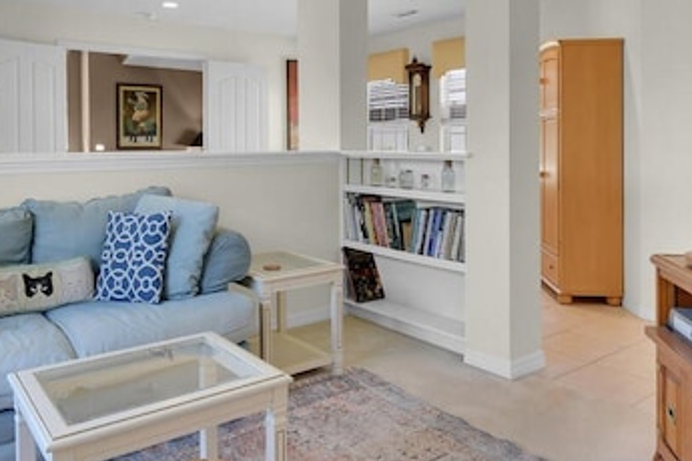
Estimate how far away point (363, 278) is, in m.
3.99
